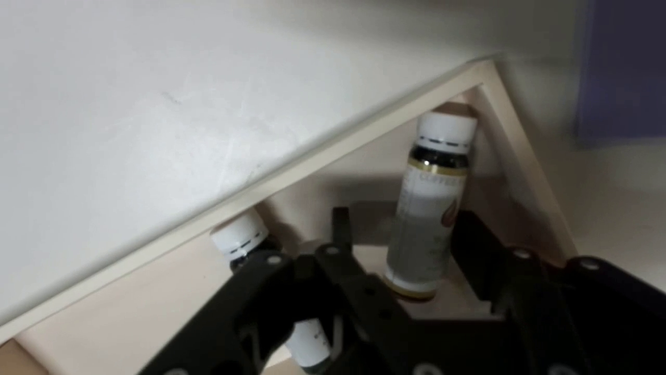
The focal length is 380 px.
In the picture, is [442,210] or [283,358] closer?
[442,210]

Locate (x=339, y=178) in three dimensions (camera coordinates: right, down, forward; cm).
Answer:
(0.2, -0.5, 17.0)

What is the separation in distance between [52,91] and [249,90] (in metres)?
0.08

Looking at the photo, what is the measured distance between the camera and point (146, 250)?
6.19 inches

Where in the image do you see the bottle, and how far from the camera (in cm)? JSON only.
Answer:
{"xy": [430, 213], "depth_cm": 14.9}

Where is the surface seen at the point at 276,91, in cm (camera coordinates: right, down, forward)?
(-2.5, -4.1, 16.1)

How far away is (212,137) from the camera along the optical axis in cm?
16.6

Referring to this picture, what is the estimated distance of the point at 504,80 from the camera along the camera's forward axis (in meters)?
0.16

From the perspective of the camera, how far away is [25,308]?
187 mm

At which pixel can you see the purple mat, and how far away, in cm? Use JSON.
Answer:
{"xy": [625, 67], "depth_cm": 15.7}

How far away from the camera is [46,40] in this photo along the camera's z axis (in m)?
0.15

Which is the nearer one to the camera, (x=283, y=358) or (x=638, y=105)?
(x=638, y=105)

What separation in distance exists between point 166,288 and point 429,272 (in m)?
0.12

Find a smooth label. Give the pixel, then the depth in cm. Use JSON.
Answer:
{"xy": [422, 237], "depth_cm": 15.2}

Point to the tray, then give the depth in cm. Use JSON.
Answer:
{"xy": [259, 190], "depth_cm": 15.0}

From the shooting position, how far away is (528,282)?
0.10 metres

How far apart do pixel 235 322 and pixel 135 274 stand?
113 millimetres

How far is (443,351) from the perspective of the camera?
7.9 centimetres

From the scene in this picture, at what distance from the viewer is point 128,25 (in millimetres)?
154

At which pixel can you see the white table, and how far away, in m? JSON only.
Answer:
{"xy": [155, 104], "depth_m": 0.162}

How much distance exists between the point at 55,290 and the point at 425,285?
17.4 cm
